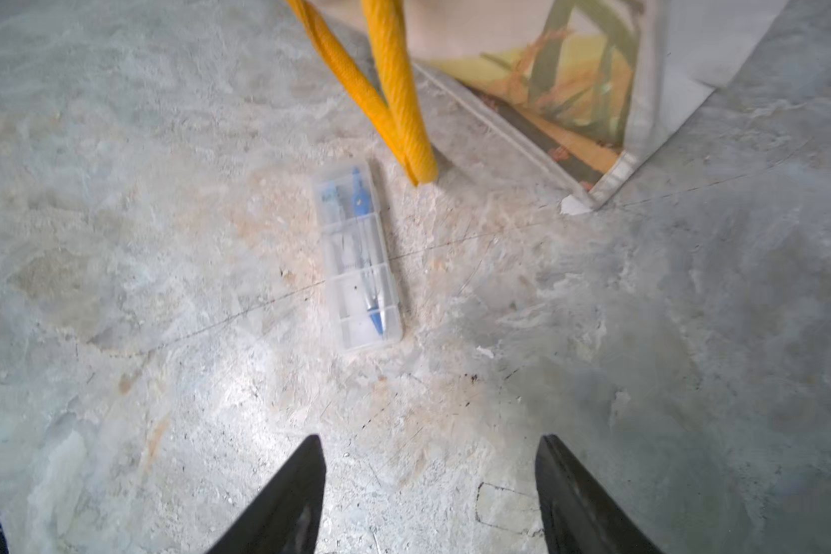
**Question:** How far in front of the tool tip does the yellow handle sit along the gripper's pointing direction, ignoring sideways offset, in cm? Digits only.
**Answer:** 6.4

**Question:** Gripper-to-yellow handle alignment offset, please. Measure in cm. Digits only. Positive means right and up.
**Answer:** -1.2, +10.4

